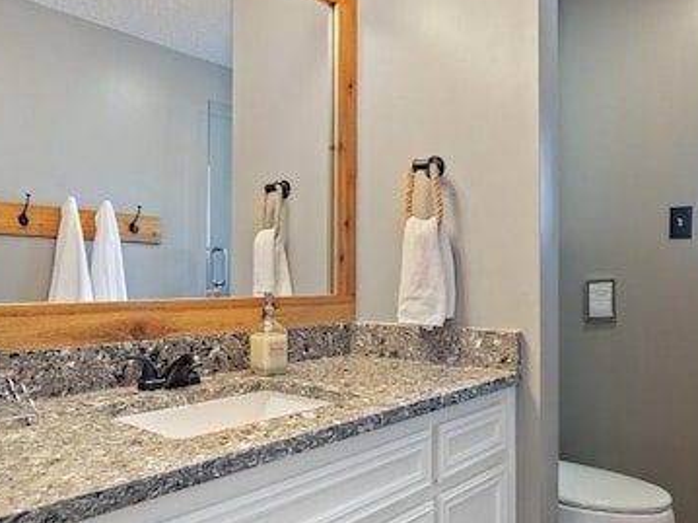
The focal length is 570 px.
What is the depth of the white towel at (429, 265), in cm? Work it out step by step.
Opposite edges: (433, 216), (425, 327)
Actual size: about 31.4 cm
Apparent size = sqrt((433 - 425)^2 + (327 - 216)^2) = 111 px
Depth = focal length * actual size / apparent size = 570 * 31.4 / 111 = 161.2 cm
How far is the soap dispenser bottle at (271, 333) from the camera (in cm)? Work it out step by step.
Opposite edges: (269, 292), (269, 374)
Actual size: about 21.6 cm
Apparent size = 374 - 292 = 82 px
Depth = focal length * actual size / apparent size = 570 * 21.6 / 82 = 150.1 cm
